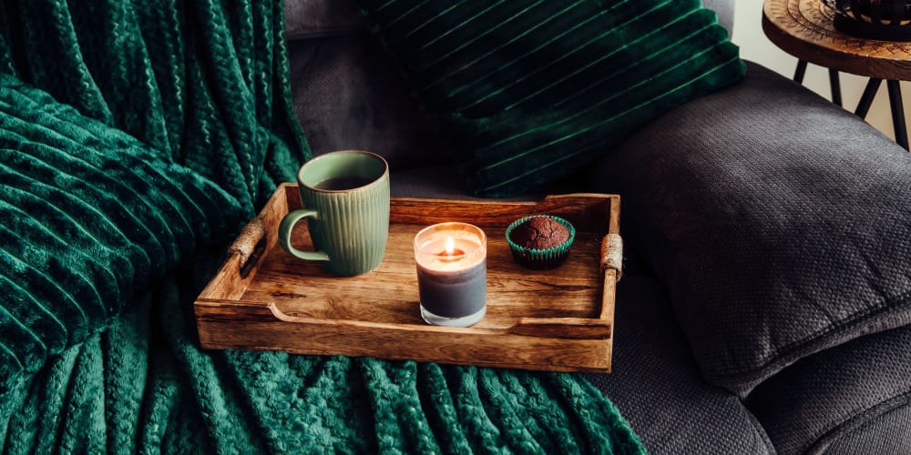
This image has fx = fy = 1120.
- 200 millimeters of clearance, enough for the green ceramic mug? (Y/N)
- Y
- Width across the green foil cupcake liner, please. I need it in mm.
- 62 millimeters
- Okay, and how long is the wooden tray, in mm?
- 406 millimeters
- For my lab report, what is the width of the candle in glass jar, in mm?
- 64 millimeters
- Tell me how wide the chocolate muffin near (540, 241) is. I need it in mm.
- 66 millimeters
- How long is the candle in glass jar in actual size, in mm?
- 95 millimeters
